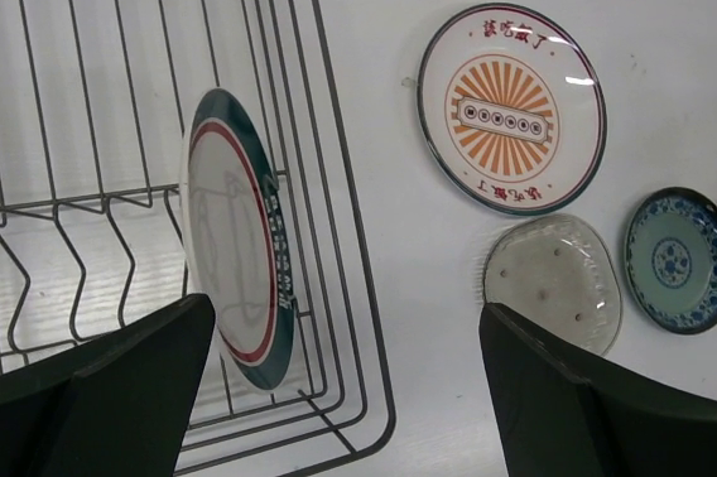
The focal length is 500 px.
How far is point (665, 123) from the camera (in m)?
0.528
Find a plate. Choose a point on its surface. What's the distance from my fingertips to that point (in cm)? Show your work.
Where the fingertips would meet: pixel (343, 308), depth ≈ 14.9 cm
Plate: pixel (510, 102), depth ≈ 46.8 cm
Forward = object depth − fingertip depth = 46.8 − 14.9 = 31.9 cm
Right of the fingertips ≈ 14.5 cm
Down from the fingertips ≈ -15.9 cm
Total distance = √(forward² + right² + down²) = √(31.9² + 14.5² + (-15.9)²) = 38.5 cm
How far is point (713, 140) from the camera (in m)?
0.547
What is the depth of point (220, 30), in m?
0.396
